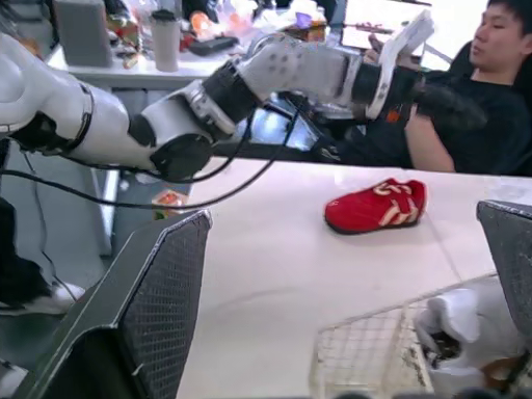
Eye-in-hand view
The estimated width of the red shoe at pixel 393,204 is 64 mm.
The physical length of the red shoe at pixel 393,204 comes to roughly 156 mm.
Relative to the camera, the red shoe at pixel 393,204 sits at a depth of 603 mm.
